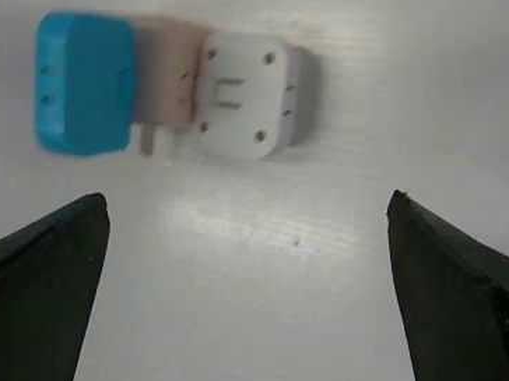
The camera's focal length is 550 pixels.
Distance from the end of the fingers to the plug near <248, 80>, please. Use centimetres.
Around 14.5 cm.

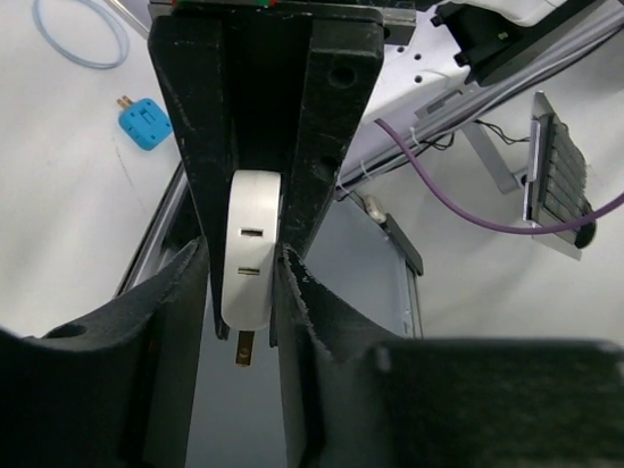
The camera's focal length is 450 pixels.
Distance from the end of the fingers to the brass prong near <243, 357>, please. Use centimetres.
Around 4.7 cm.

